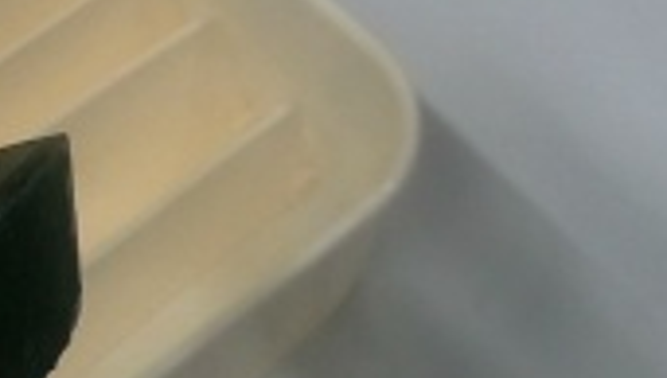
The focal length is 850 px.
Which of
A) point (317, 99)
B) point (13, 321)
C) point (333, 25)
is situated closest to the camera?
point (13, 321)

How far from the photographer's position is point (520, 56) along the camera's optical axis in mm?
272

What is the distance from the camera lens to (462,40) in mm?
275

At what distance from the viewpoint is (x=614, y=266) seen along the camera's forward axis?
0.801 feet

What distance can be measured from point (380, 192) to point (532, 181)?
0.11 meters

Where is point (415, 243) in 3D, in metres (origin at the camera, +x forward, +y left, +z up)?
(0.248, -0.024, -0.016)

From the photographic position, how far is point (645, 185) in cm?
25.4

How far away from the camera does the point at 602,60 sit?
27.1 centimetres

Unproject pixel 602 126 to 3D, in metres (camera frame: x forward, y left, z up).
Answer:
(0.262, -0.083, 0.019)

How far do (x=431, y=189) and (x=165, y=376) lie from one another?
0.13m

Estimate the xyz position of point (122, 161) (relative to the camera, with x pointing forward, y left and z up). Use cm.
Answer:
(21.5, 5.3, 0.7)

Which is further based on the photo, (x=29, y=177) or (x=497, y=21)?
(x=497, y=21)

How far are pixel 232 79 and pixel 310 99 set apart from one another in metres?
0.03

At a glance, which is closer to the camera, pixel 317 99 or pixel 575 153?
pixel 317 99

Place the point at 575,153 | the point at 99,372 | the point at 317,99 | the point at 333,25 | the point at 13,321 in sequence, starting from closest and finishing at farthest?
the point at 13,321, the point at 333,25, the point at 317,99, the point at 99,372, the point at 575,153

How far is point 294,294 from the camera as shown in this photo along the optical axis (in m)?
0.17

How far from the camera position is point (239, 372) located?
199 millimetres

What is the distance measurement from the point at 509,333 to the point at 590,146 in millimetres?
65

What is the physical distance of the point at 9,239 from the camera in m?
0.08

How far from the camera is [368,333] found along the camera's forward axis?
0.24 m

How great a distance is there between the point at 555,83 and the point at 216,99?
0.372ft

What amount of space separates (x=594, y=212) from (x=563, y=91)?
0.135 feet
